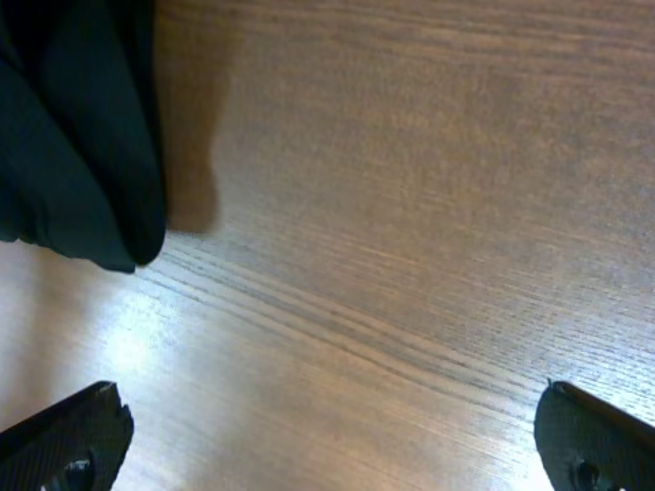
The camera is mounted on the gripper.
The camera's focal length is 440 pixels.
Query: From the jaws, how far left or right is the black fabric @ (29, 152)?
a) 179 millimetres to the right
b) 179 millimetres to the left
Result: b
Query: The black fabric @ (29, 152): still ahead of the fingertips after they advance 93 millimetres in the direction they face?
a) Yes
b) No
Result: a
Query: What vertical offset, in the gripper frame, lies between the black fabric @ (29, 152) and the gripper's approach axis?
Result: 13 millimetres up
